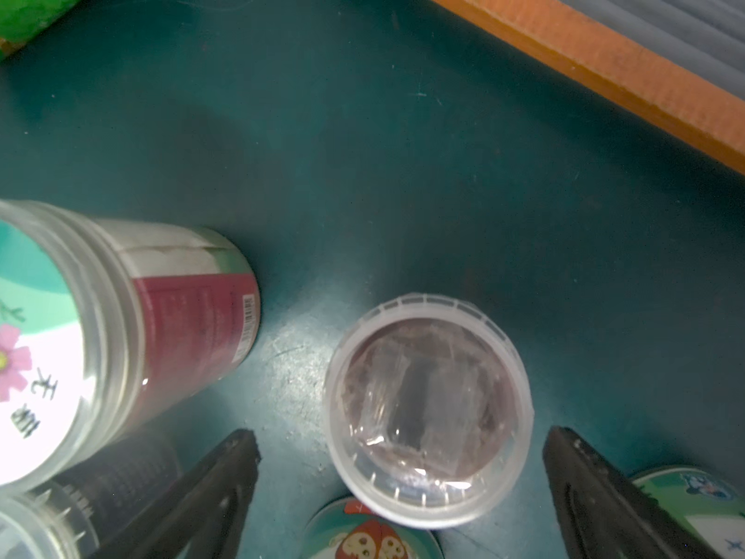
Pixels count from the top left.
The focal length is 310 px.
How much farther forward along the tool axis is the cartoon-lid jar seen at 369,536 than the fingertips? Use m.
0.015
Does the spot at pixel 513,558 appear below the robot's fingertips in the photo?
yes
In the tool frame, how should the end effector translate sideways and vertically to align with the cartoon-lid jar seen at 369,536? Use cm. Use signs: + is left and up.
[1.3, -7.7]
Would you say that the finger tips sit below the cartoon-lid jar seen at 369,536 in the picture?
no
